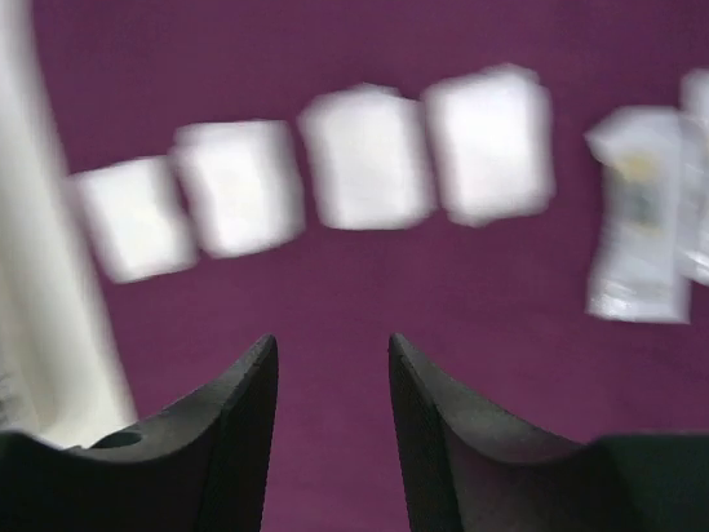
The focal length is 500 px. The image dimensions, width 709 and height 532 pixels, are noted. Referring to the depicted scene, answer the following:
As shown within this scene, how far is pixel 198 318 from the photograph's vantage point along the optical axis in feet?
1.010

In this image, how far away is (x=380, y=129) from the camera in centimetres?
27.9

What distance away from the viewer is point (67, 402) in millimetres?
325

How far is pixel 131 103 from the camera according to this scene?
0.969ft

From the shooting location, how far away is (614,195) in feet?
0.898

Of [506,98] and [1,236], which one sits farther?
[1,236]

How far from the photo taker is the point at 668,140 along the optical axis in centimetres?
26.5

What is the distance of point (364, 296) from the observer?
297mm

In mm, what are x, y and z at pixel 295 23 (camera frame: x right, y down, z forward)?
(-33, -135, 281)

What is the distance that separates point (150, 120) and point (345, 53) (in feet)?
0.400

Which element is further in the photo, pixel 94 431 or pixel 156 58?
pixel 94 431

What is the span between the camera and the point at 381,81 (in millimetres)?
280

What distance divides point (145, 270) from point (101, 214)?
0.143 feet

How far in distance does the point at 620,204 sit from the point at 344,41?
17.5 cm

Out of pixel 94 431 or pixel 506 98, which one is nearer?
pixel 506 98

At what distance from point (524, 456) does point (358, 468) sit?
0.267 m

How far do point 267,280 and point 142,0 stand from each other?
179 millimetres

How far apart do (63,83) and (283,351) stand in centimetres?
21.2

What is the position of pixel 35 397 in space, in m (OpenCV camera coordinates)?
(-0.215, 0.088, 0.324)

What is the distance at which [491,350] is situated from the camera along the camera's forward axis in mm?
294

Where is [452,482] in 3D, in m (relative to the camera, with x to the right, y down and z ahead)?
(0.013, 0.029, 0.067)
